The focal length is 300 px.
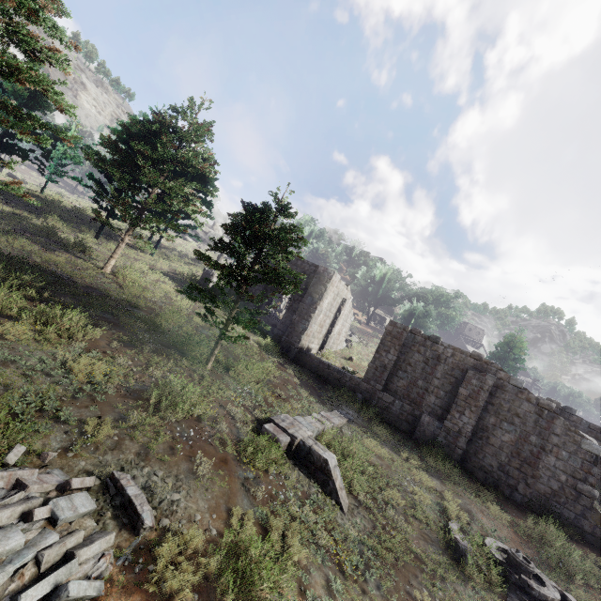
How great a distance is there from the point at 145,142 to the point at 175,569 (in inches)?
770

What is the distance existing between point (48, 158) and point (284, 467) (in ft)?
138

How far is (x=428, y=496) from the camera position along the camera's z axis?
1183cm

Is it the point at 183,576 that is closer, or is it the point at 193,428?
the point at 183,576

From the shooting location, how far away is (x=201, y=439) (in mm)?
8016

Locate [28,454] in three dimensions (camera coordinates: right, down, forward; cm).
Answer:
(-503, 286, 556)

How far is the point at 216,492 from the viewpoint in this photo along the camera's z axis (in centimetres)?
667

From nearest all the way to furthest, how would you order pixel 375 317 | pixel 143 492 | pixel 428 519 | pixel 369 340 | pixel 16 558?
pixel 16 558, pixel 143 492, pixel 428 519, pixel 369 340, pixel 375 317

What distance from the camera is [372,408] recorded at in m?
17.0

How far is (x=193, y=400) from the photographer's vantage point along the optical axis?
8.77 meters

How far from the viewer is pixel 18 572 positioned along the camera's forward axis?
381cm

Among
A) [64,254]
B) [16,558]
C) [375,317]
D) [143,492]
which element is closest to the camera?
[16,558]

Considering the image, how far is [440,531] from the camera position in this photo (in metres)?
9.78

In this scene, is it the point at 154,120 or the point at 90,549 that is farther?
the point at 154,120

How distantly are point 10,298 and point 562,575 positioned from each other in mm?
21222

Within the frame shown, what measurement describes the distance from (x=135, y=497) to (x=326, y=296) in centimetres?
1698

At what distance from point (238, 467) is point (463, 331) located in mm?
77178

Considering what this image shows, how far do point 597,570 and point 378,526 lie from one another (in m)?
10.2

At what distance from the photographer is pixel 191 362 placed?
12.0 metres

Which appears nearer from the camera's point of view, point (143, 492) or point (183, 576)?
point (183, 576)

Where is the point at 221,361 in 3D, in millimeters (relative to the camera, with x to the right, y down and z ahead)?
(-3585, 2737, 13578)

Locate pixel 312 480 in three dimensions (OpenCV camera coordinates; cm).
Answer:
(36, 554, 927)

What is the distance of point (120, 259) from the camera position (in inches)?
870
